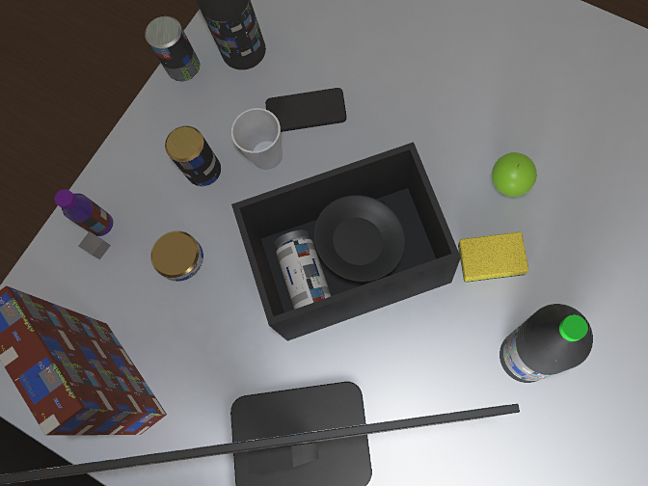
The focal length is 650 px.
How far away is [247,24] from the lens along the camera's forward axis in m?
1.163

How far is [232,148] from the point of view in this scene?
1.231m

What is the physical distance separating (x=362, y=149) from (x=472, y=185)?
0.698 ft

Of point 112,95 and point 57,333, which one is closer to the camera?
point 57,333

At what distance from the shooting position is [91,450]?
110.2 cm

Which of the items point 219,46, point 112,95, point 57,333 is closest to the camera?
point 57,333

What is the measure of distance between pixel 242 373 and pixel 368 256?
0.967 ft

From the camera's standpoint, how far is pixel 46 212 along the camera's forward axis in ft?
6.325

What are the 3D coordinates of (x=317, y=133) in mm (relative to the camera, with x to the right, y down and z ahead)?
(-11, -205, 1222)

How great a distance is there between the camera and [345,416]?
1063 millimetres

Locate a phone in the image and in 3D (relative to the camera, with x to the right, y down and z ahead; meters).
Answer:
(309, 109), at (-0.027, -0.252, 1.228)

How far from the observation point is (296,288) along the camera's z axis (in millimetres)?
1076

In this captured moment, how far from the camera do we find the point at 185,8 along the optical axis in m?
2.079

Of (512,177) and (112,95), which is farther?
(112,95)

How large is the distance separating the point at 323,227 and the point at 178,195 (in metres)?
0.320

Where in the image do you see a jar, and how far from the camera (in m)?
[301,268], 1.080 m

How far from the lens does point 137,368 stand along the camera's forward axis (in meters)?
1.133

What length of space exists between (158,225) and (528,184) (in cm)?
66.3

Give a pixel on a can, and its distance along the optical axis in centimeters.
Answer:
[176,256], 114.5 centimeters

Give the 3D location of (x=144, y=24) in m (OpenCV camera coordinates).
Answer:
(-0.561, -0.684, 2.077)

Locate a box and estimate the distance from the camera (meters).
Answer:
(67,367), 0.858 meters
